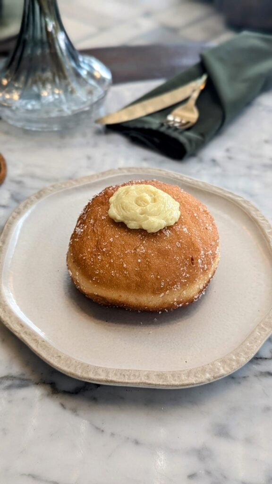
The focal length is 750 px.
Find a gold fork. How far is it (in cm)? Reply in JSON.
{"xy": [187, 109], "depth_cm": 69.5}
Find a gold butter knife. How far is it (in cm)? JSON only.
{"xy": [150, 104], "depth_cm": 70.2}
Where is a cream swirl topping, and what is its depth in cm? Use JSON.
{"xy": [143, 207], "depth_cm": 47.4}
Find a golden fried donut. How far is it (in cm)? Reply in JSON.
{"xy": [143, 255], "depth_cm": 47.1}
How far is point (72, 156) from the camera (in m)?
0.671
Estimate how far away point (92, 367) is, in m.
0.439
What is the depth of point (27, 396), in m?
0.454
